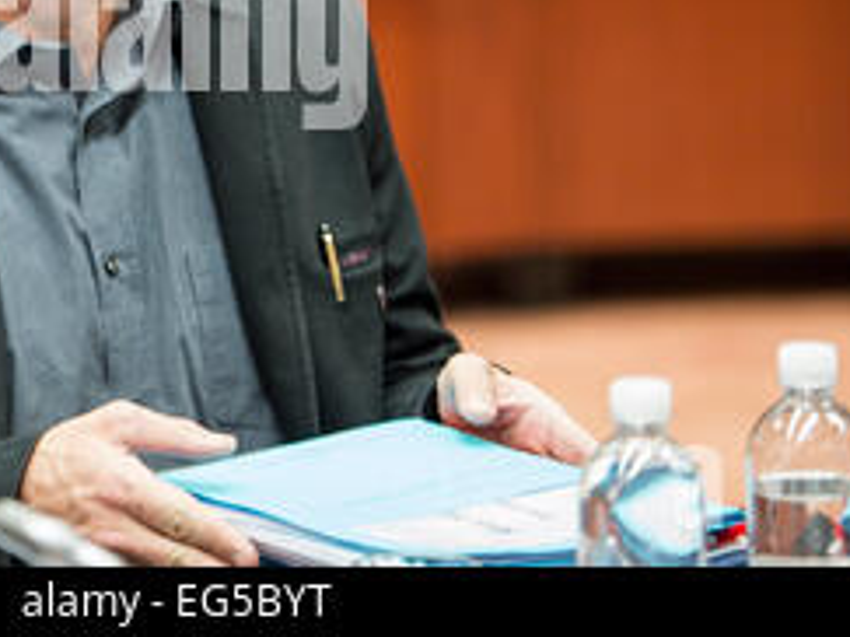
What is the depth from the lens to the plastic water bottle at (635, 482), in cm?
313.7
